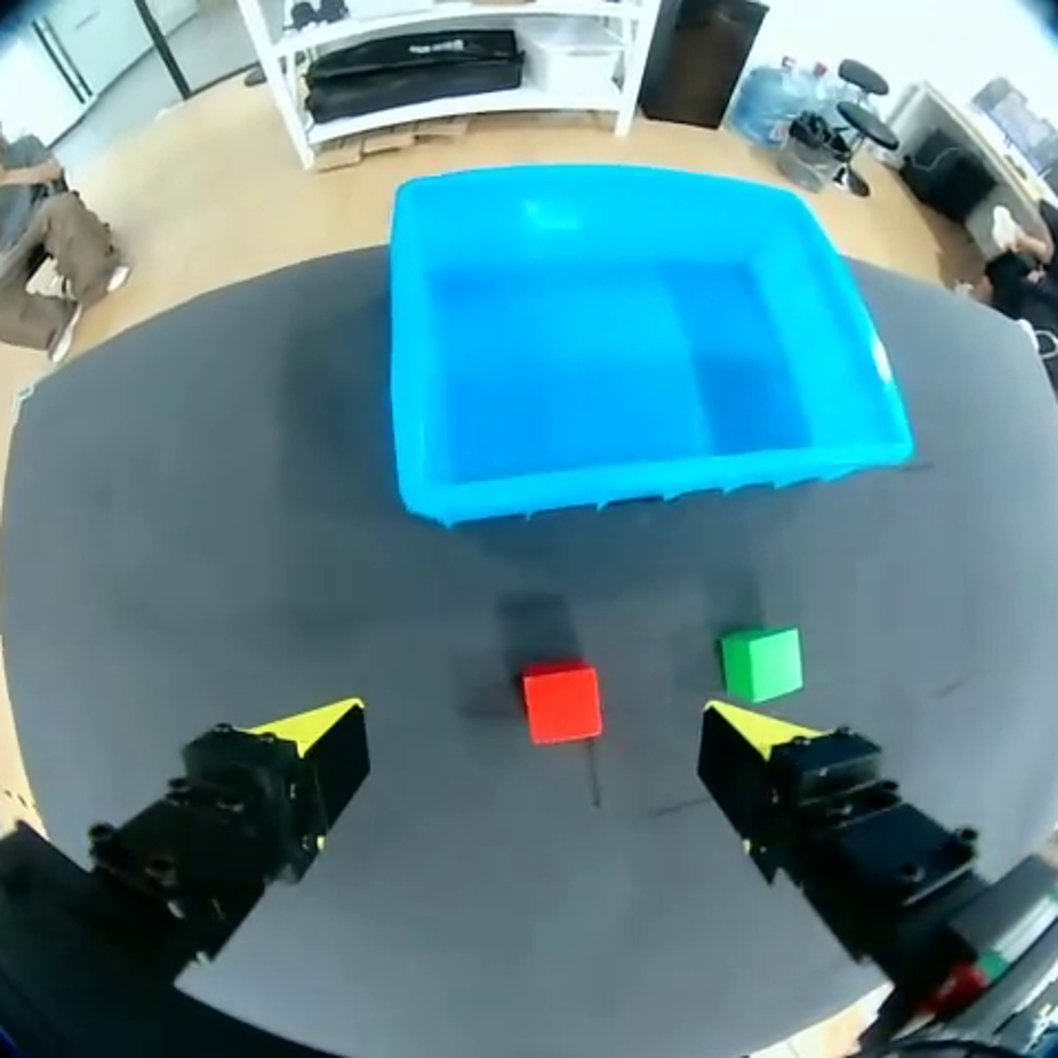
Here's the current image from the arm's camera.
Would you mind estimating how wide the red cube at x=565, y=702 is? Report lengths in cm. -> 3.1
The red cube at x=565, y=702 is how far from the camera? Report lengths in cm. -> 18.1
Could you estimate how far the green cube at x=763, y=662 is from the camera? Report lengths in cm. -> 18.7
